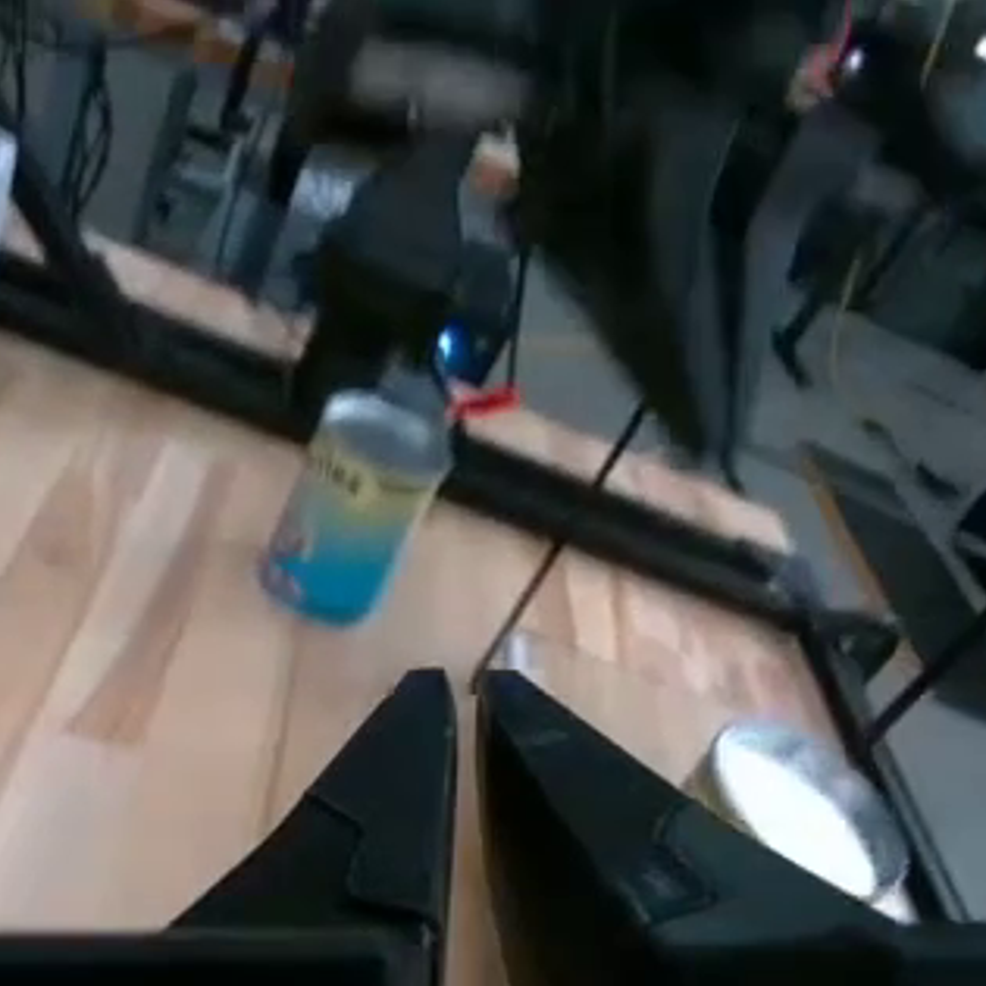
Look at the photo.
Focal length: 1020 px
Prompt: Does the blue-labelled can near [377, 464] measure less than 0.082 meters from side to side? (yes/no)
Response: Yes.

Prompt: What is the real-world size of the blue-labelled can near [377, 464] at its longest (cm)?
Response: About 11.6 centimeters.

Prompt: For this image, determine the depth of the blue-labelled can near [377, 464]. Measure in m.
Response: About 0.471 meters.

